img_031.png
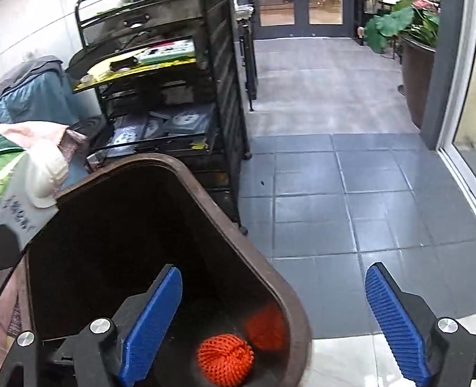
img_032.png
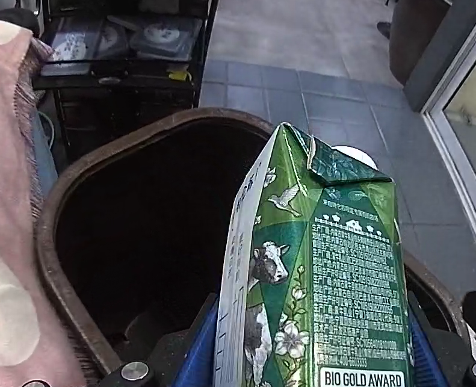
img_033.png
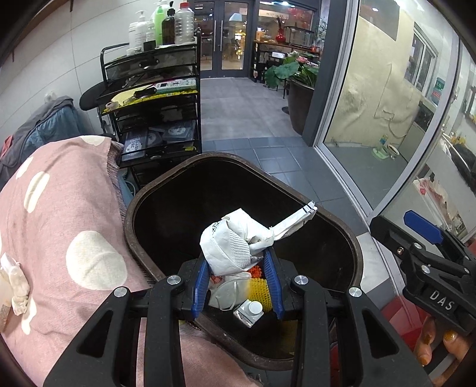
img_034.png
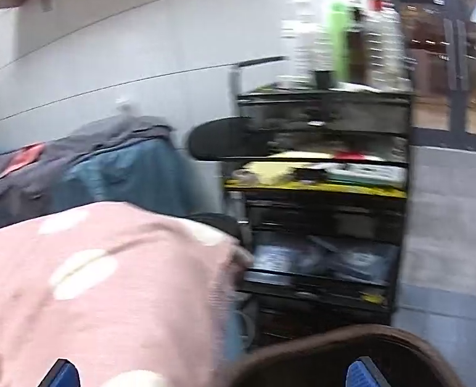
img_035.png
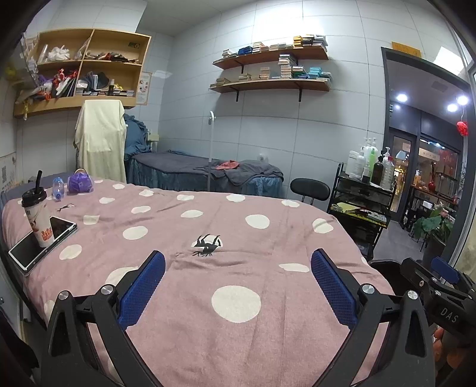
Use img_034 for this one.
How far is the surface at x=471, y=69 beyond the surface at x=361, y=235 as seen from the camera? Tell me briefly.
It's 2.600 m deeper.
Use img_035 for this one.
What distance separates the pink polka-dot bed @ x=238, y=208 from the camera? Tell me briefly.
Roughly 0.577 m from the viewpoint.
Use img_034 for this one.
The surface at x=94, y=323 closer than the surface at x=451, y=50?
Yep
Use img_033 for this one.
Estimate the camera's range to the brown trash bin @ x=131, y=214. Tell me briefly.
Looks like 0.202 m.
